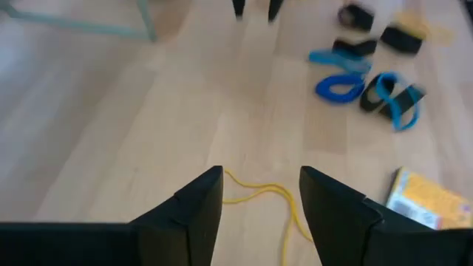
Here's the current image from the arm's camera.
tool tip to the yellow card box at (x=421, y=200), distance please
Roughly is fine. -> 19cm
